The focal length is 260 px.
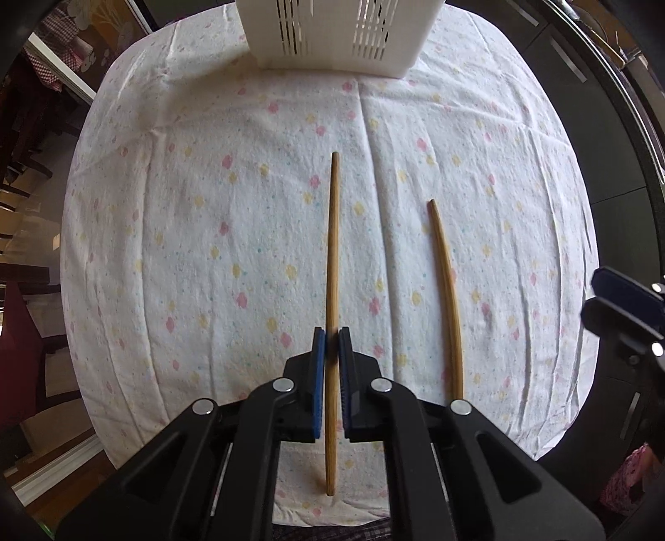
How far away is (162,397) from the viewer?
152 mm

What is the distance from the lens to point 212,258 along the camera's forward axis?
0.159 m

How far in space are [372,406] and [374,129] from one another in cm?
17.5

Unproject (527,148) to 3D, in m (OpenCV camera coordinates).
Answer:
(0.191, -0.120, 0.170)

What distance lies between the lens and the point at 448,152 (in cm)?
16.7

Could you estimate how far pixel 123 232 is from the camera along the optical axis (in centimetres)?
15.6

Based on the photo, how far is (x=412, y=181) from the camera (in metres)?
0.165

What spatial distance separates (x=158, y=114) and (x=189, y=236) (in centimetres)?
13.3

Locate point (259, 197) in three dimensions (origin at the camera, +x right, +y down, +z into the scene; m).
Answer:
(-0.047, -0.051, 0.162)

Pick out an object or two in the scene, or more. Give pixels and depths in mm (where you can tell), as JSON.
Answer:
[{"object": "wooden chopstick", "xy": [332, 249], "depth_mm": 144}, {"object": "white utensil caddy", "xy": [332, 37]}, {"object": "flowered tablecloth", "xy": [187, 207], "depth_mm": 159}]

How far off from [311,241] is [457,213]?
107 mm

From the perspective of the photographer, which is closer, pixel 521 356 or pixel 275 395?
pixel 275 395

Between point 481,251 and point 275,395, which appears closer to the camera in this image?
point 275,395

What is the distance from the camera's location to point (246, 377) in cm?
15.6

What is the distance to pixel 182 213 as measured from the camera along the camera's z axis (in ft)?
0.522

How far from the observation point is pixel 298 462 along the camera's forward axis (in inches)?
6.07

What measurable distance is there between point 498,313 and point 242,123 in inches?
9.51
